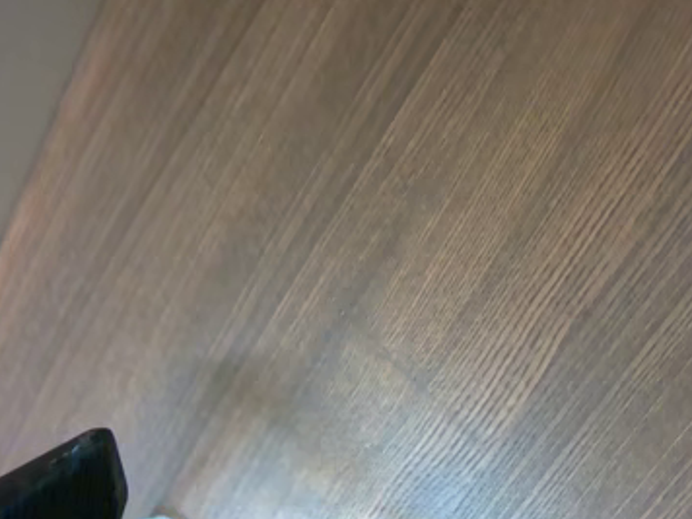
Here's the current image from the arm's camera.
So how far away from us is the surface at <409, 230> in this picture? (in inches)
Around 13.3 inches.
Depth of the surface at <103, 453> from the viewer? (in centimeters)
Around 9.7 centimeters.
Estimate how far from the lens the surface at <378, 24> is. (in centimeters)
Around 35.0 centimeters.
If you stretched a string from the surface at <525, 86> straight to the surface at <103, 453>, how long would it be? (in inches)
Around 10.5 inches.
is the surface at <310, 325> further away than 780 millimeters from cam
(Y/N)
N.
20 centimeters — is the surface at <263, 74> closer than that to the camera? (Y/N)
N.
